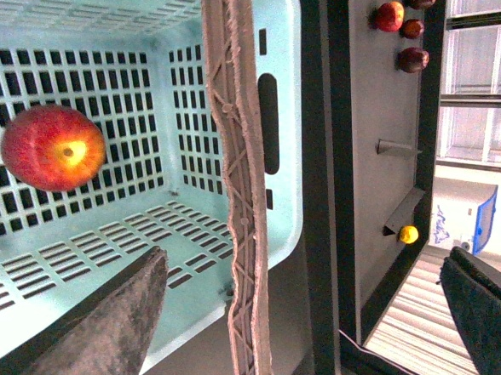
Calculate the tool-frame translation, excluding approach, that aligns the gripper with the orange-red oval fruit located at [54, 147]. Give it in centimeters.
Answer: 19.9 centimeters left / 4.9 centimeters down
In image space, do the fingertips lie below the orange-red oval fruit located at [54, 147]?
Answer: yes
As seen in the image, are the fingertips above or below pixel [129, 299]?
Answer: above
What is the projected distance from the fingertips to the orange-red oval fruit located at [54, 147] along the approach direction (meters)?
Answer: ~0.195 meters
